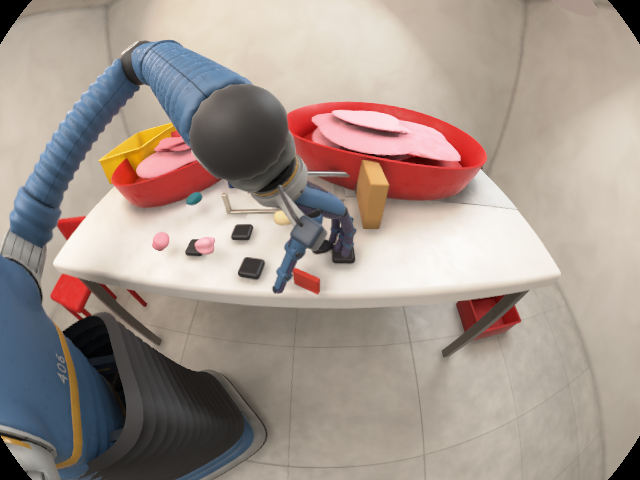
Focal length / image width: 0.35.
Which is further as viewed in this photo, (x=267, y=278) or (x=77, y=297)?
(x=77, y=297)

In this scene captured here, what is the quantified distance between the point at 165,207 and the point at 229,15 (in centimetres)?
193.1

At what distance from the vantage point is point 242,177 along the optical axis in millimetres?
173

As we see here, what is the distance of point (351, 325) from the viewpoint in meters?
1.11

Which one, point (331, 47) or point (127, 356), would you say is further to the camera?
point (331, 47)

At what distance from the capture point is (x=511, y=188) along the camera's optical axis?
179.6cm

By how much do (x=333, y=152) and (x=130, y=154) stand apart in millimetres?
836

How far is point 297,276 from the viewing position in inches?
14.78

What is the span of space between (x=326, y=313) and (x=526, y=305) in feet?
4.77

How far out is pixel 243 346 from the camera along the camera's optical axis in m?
1.01

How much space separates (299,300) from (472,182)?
753 mm

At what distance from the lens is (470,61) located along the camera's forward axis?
1.33 metres

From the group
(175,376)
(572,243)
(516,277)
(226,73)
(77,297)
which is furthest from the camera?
(572,243)

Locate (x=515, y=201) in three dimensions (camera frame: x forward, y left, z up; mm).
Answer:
(1752, -2084, 410)

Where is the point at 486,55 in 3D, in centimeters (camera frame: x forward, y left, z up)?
(123.3, -161.9, 179.4)

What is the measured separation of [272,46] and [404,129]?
1575mm

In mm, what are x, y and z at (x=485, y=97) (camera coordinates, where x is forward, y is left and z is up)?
(1556, -1705, 1468)

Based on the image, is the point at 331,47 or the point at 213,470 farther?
the point at 331,47

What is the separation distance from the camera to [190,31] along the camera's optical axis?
3.850 ft

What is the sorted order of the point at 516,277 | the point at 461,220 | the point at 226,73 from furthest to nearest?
the point at 461,220 → the point at 516,277 → the point at 226,73

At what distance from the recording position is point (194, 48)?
130.9 cm

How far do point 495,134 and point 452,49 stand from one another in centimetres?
109.2

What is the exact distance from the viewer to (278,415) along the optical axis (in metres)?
0.78
